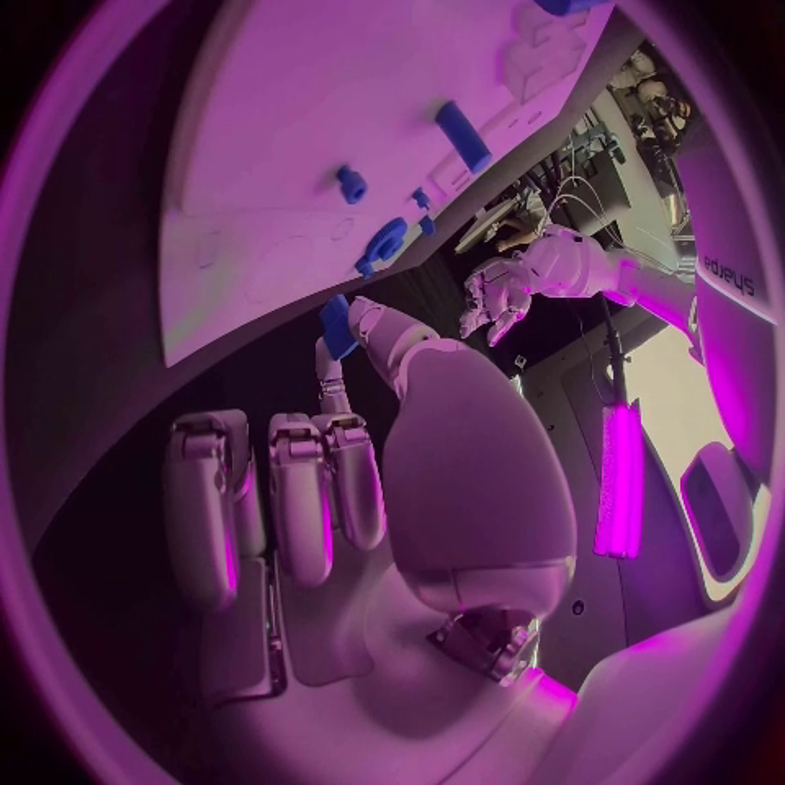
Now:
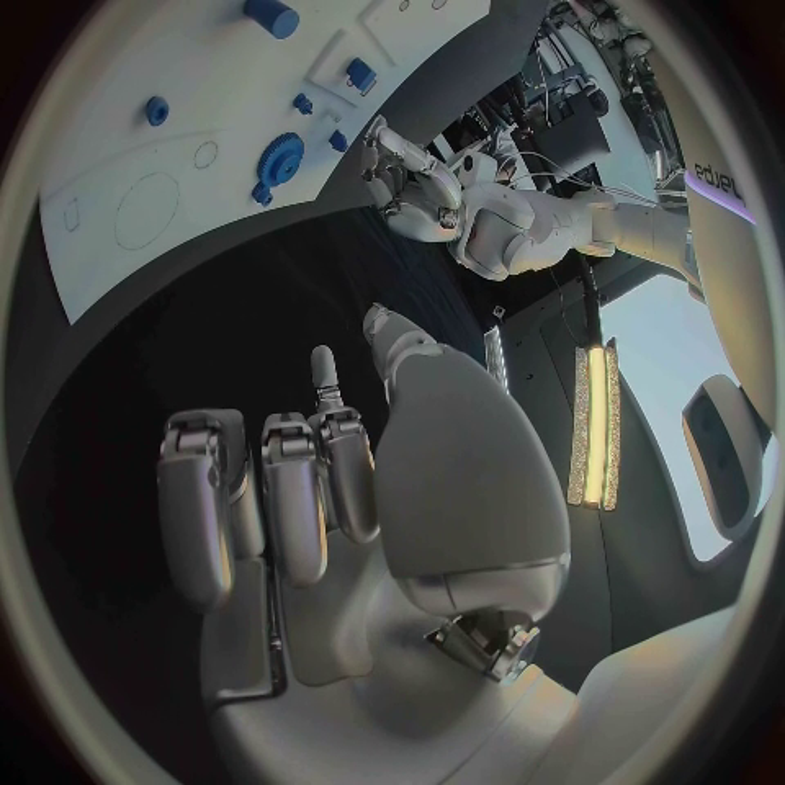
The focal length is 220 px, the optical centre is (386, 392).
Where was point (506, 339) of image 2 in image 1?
[527, 388]
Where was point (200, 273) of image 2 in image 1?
[289, 328]
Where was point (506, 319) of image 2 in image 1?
[527, 369]
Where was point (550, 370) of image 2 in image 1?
[571, 421]
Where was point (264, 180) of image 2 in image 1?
[370, 256]
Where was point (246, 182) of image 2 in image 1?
[356, 255]
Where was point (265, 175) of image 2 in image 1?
[374, 252]
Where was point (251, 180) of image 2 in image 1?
[359, 254]
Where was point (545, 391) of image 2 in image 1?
[566, 442]
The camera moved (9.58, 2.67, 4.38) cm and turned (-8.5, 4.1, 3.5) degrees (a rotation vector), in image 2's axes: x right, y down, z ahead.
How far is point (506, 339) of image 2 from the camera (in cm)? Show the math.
Same point in image 1: (527, 388)
Lens distortion: too large to triangulate
Depth by eye ≈ 235.9 cm
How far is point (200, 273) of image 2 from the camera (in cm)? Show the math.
Same point in image 1: (289, 328)
Lens distortion: too large to triangulate
Depth by eye ≈ 22.5 cm
